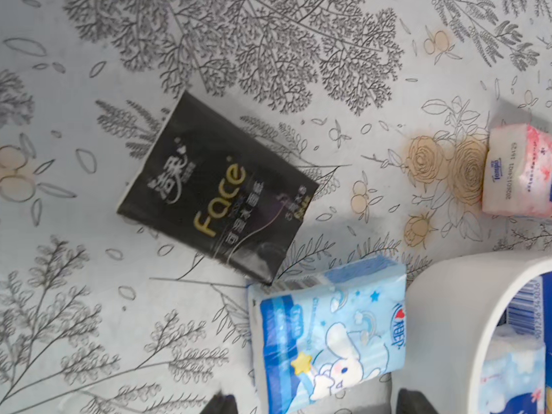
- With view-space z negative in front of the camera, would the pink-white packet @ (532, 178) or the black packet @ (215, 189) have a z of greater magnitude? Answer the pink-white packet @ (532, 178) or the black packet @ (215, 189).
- The pink-white packet
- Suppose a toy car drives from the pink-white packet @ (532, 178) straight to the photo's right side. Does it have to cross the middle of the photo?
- No
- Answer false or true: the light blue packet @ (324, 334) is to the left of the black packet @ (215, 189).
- False
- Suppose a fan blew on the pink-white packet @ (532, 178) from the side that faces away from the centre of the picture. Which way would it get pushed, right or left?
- Left
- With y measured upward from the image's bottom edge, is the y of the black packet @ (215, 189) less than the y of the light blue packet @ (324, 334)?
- No
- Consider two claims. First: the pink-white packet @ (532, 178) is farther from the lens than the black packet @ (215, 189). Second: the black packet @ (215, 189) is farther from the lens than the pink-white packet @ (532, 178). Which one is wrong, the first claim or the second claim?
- The second claim
